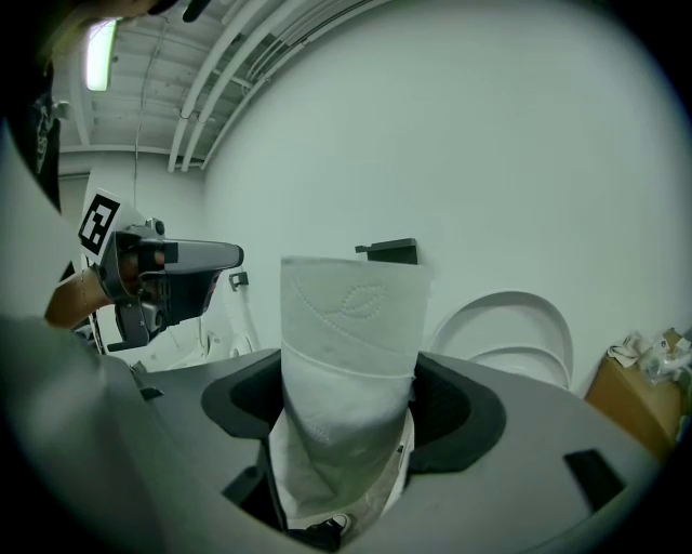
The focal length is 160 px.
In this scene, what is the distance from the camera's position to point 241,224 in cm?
104.1

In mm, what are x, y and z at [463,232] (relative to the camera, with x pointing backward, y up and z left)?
(-407, 124, -335)

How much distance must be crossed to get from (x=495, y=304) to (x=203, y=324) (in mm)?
1787

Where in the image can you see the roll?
(348, 346)

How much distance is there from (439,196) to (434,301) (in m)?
0.323

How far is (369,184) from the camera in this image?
21.08 inches

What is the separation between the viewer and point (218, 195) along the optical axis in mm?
1269

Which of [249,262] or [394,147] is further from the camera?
[249,262]

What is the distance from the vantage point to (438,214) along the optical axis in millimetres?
437

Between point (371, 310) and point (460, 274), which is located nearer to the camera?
point (371, 310)

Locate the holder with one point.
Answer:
(391, 251)

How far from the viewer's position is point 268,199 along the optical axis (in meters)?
0.838

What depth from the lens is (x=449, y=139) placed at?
367mm

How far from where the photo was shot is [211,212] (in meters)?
1.422

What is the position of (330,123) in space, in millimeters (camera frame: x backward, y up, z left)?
(-566, 662, 72)

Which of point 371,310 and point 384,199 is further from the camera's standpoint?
point 384,199

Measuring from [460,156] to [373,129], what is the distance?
32.4 cm

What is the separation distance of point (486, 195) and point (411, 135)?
304 mm

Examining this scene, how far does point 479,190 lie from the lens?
35.9cm
